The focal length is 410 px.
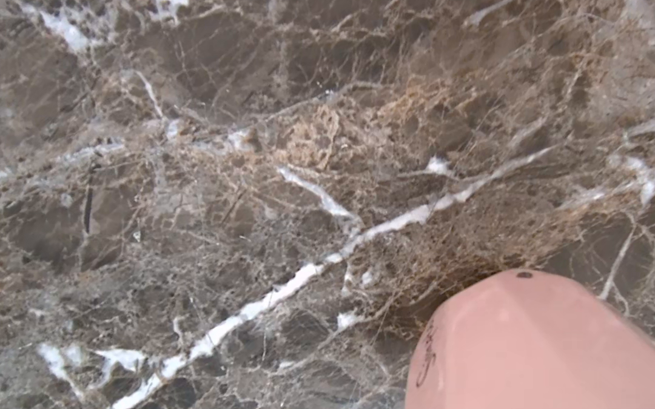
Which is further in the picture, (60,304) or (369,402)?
(60,304)

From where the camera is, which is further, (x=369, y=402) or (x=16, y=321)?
(x=16, y=321)

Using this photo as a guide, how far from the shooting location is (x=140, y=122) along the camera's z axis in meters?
0.186

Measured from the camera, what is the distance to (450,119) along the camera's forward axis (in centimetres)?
16.5

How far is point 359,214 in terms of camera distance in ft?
0.563

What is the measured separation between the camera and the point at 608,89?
15.5cm

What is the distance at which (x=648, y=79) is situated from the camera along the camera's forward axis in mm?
152

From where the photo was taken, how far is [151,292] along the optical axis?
185 mm

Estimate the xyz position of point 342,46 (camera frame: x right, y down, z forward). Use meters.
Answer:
(0.008, -0.058, 0.173)

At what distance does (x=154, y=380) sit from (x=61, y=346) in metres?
0.040

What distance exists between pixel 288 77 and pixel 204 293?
3.56 inches

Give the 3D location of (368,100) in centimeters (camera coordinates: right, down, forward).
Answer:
(1.8, -3.8, 17.1)

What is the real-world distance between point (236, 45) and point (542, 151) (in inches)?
5.07

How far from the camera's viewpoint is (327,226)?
0.570 feet

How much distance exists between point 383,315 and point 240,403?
0.238ft

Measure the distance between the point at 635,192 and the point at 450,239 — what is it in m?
0.080

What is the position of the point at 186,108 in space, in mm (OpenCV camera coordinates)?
(-53, -34, 183)

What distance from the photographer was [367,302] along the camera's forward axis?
0.171 m

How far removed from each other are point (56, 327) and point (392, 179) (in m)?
0.153

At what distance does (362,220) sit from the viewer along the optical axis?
0.171m
